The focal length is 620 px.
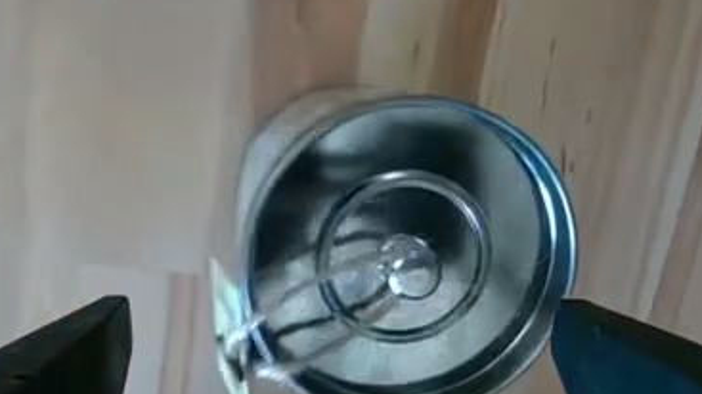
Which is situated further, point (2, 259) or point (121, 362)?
point (2, 259)

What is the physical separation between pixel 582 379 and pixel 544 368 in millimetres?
158

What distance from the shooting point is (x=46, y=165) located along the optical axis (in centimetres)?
20.3

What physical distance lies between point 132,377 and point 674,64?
23.0cm

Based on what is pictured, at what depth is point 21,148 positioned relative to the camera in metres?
0.201

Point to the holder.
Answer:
(410, 255)

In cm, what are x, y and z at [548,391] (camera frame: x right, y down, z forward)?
(7.8, 7.8, 25.1)

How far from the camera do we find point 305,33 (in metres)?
0.214

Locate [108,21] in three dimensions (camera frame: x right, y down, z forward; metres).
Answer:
(-0.081, -0.058, 0.201)

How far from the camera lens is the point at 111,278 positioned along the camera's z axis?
0.699 ft

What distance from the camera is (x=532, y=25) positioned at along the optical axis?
229mm

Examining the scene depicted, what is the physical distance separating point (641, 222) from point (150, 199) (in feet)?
0.607

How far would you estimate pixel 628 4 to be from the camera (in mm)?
234

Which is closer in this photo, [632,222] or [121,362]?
[121,362]

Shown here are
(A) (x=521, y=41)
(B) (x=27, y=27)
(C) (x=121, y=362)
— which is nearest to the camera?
(C) (x=121, y=362)

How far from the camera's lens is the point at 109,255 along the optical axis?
21.2 centimetres

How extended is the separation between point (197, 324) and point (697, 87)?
0.204 metres

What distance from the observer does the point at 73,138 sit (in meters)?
0.204
